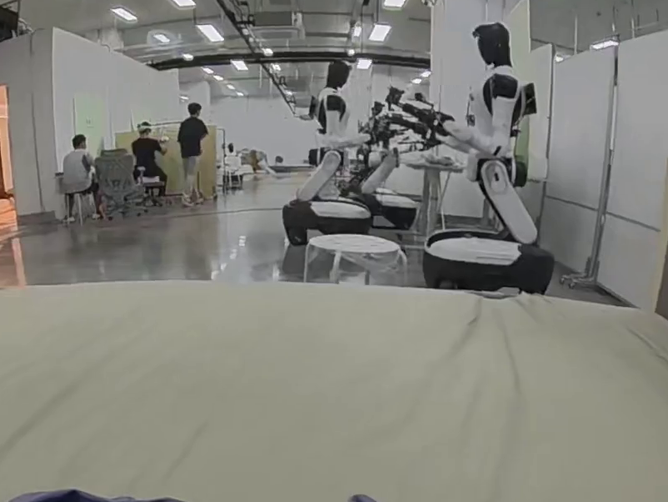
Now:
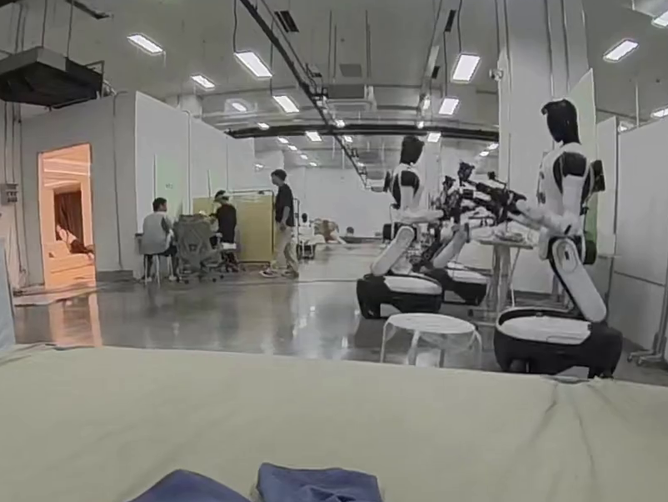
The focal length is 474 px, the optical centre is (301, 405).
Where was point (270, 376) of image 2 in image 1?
[181, 300]
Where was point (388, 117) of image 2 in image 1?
[317, 45]
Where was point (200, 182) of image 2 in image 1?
[122, 116]
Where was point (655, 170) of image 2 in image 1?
[592, 101]
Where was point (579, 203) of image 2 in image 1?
[509, 124]
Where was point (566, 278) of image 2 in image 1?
[496, 199]
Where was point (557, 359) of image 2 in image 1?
[487, 280]
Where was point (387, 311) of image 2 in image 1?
[313, 235]
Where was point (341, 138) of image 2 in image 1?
[268, 67]
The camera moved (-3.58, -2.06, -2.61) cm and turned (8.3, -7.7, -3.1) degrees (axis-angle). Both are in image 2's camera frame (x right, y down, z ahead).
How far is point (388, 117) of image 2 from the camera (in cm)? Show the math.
Same point in image 1: (317, 45)
Lens distortion: too large to triangulate
Depth by eye ≈ 737.4 cm
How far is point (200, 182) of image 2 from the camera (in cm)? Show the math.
Same point in image 1: (122, 116)
Lens distortion: too large to triangulate
Depth by eye ≈ 776.7 cm
